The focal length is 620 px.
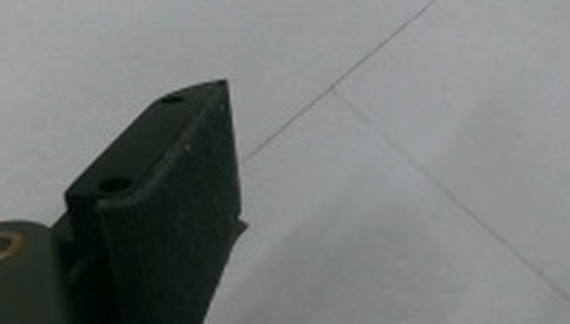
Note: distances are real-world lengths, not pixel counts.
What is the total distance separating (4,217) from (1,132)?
21 mm

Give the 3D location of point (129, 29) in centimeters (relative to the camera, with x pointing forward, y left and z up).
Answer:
(16.3, 3.8, 3.3)

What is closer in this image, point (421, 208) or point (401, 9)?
point (421, 208)

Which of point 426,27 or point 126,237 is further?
point 426,27

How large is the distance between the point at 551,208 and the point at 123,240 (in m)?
0.094

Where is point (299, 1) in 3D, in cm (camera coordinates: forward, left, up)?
(16.1, -0.4, 4.1)

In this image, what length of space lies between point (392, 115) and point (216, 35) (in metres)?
0.049

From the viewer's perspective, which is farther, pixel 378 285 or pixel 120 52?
pixel 120 52

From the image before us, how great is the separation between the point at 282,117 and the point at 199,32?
32mm

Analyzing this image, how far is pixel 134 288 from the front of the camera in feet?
0.267

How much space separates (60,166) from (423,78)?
0.086m

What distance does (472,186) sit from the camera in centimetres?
13.5

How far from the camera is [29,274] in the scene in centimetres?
7.5

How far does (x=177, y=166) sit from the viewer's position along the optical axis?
8.9cm

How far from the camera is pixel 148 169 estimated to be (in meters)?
0.085

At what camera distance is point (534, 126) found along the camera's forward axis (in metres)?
0.139

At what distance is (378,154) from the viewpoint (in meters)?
0.141

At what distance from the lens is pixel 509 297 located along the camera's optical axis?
0.405ft

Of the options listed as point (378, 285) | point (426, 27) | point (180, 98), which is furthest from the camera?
point (426, 27)

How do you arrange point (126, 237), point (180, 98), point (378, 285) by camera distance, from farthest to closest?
1. point (378, 285)
2. point (180, 98)
3. point (126, 237)

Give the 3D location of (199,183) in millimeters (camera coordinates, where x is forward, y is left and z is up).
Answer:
(97, 12, -3)

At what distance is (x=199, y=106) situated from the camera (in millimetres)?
102
